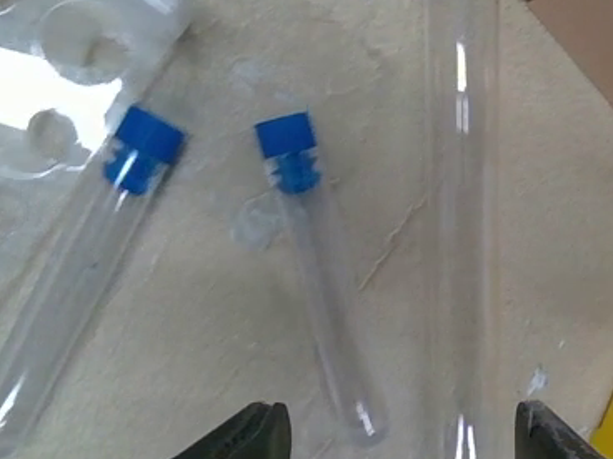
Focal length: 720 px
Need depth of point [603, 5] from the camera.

15.2 centimetres

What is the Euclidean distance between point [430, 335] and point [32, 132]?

10.4 centimetres

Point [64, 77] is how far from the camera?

16.7 centimetres

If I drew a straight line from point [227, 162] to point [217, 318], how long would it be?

3.7 centimetres

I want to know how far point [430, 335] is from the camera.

18.6 centimetres

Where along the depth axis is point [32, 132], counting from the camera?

16.8 centimetres

